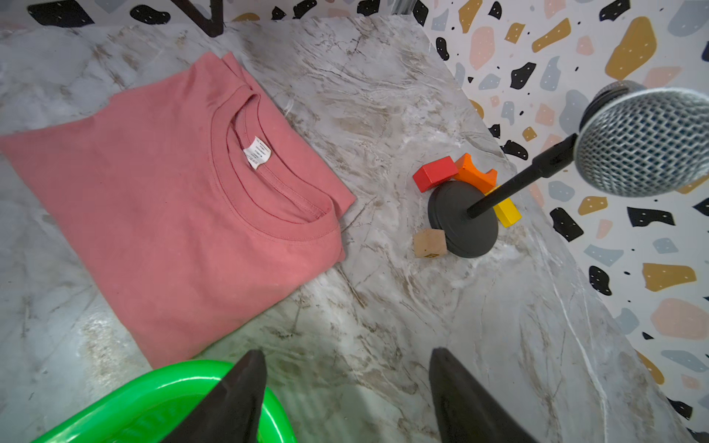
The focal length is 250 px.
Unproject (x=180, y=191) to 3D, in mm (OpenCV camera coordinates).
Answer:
(-186, -29, 272)

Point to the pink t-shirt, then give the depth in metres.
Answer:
(172,211), 0.264 metres

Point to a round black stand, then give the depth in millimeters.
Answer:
[462, 218], 349 millimeters

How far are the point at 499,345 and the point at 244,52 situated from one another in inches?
20.59

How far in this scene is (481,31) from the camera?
0.452 meters

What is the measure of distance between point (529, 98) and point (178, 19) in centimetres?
57.5

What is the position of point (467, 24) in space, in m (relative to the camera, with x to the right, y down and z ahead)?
(0.223, -0.345, 0.469)

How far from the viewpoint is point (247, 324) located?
9.80 inches

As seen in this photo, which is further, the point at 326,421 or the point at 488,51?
the point at 488,51

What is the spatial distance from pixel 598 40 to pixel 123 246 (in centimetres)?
62.0

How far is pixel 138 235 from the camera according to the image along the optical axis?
9.71 inches

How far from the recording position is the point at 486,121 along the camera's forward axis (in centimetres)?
49.9

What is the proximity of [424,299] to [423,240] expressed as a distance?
7.0cm

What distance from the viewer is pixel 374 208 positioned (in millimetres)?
340

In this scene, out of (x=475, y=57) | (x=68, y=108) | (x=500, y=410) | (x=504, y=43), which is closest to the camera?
(x=500, y=410)

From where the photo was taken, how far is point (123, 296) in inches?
8.96

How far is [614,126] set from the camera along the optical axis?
0.412 ft

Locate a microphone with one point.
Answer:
(645,141)

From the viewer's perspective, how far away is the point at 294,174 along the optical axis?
1.029 feet

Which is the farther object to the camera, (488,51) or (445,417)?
(488,51)
